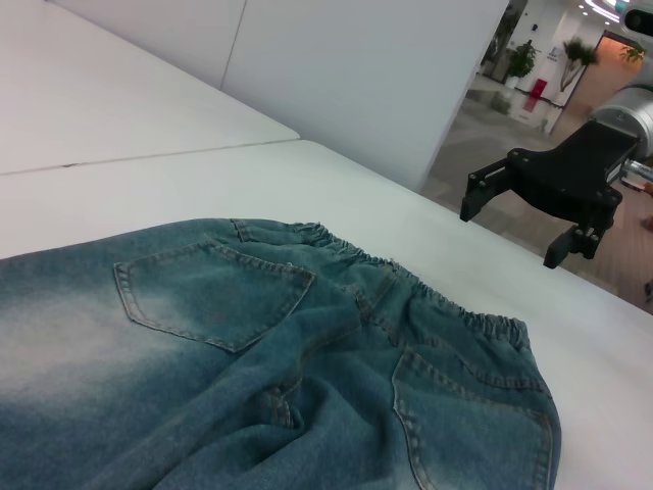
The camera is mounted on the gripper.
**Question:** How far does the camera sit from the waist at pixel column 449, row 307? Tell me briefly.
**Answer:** Maybe 19.1 inches.

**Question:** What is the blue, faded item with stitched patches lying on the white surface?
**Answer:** It is a pair of denim jeans.

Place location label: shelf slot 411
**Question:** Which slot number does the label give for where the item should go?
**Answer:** Slot 411

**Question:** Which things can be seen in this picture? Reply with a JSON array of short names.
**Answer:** ["denim jeans", "white table", "white panel", "black robot gripper", "potted plants", "floor", "door"]

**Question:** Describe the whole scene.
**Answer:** A pair of blue denim garments with an elastic top edge and back pockets is spread on a white table. A black gripper on a robot arm hangs at the right. Behind it is an indoor space with plants, a shiny floor and ceiling lights.

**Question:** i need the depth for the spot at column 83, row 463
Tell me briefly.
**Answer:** It's 11.3 inches away.

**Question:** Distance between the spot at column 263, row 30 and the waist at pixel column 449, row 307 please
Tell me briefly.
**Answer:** It's about 25.9 inches.

